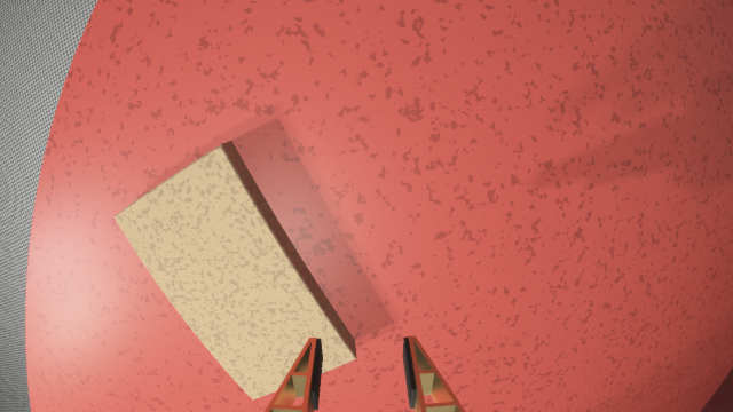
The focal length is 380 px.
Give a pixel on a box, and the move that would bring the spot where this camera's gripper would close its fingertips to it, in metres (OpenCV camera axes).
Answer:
(234, 271), offset (-0.072, -0.017, 0.062)

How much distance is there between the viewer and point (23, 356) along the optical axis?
40.73 inches

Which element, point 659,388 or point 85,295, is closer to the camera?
point 85,295

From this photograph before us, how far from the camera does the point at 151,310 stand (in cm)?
22.3

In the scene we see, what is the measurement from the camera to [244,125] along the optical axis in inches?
7.78

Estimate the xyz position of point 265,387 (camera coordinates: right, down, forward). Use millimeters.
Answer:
(-67, 119, 221)

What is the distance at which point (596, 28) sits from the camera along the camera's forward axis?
0.652 feet

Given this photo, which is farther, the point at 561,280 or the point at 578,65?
the point at 561,280

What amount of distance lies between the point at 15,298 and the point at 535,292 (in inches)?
65.25

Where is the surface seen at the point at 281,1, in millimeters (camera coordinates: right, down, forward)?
(-46, -111, 181)

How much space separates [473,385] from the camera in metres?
0.27

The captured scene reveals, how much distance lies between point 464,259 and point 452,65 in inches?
4.69

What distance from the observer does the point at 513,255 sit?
23.7 centimetres

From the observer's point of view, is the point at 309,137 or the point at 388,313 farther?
the point at 388,313

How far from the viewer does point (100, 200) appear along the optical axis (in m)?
0.20

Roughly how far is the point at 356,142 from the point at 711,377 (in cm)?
59.2

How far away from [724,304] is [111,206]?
0.61 m

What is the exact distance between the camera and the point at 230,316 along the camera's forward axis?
8.05 inches
